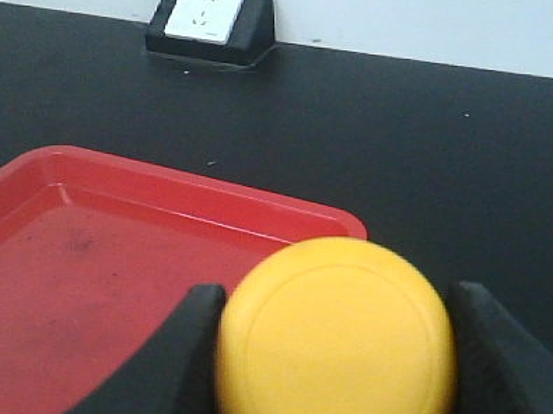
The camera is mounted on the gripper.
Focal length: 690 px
Of the point at (314, 10) and the point at (343, 410), nearest the camera position is the point at (343, 410).
From where the picture was taken, the point at (486, 62) is about 833 mm away.
The point at (126, 144) lies at roughly 719 mm from the camera.
The distance between the lens and the point at (424, 319) is 104 mm.
The distance from the camera to the point at (161, 104) is 793 mm.
